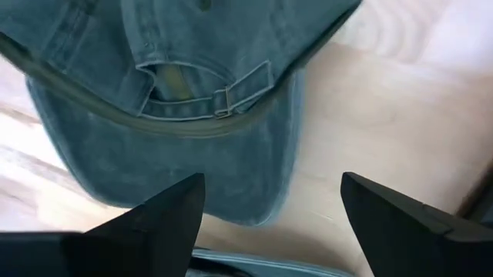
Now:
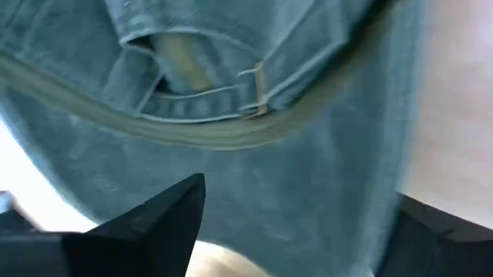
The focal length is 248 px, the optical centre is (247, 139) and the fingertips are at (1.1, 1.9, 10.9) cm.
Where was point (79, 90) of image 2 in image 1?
[100, 96]
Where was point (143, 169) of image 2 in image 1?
[137, 154]
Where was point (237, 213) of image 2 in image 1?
[210, 180]
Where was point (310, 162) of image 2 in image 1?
[256, 143]
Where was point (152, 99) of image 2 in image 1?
[148, 104]
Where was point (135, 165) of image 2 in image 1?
[132, 151]
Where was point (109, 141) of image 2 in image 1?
[115, 132]
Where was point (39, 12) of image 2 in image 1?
[79, 42]
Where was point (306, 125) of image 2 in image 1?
[255, 122]
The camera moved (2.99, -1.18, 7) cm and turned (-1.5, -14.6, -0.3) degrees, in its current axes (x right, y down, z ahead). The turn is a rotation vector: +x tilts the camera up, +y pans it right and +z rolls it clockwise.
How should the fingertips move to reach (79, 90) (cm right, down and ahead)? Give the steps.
In image 1: (100, 96)
Lens distortion: small
Without the rotation = (100, 96) rotated by (1.5, 14.6, 0.3) degrees = (175, 94)
Parallax in x = 175 − 79 = 96 px
Pixels from centre = 175 − 247 = -72 px
Depth = (focal length × move right − pixels from centre × move ahead) ÷ parallax = (248 × 2.99 − (-72) × 7) ÷ 96 = (741.52 − (-504)) ÷ 96 = 1245.52 ÷ 96 = 13.0 cm
Right of the camera = (x − centre x) × depth ÷ focal length = (79 − 247) × 13.0 ÷ 248 = -8.8 cm
Down from the camera = (y − centre y) × depth ÷ focal length = (90 − 139) × 13.0 ÷ 248 = -2.6 cm
Offset = (right, down, depth) − fingertips = (-8.8, -2.6, 13.0) − (1.1, 1.9, 10.9) = (-9.9, -4.5, 2.1) cm
Between the fingers? no
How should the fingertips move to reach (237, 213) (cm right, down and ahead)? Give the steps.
In image 1: (210, 180)
Lens distortion: small
Without the rotation = (210, 180) rotated by (1.5, 14.6, 0.3) degrees = (273, 173)
Parallax in y = 173 − 213 = -40 px
Pixels from centre = 173 − 139 = 34 px
Depth = (focal length × move down − pixels from centre × move ahead) ÷ parallax = (248 × (-1.18) − 34 × 7) ÷ (-40) = (-292.64 − 238) ÷ (-40) = -530.64 ÷ (-40) = 13.3 cm
Right of the camera = (x − centre x) × depth ÷ focal length = (237 − 247) × 13.3 ÷ 248 = -0.5 cm
Down from the camera = (y − centre y) × depth ÷ focal length = (213 − 139) × 13.3 ÷ 248 = 4.0 cm
Offset = (right, down, depth) − fingertips = (-0.5, 4.0, 13.3) − (1.1, 1.9, 10.9) = (-1.6, 2.1, 2.4) cm
Between the fingers? no
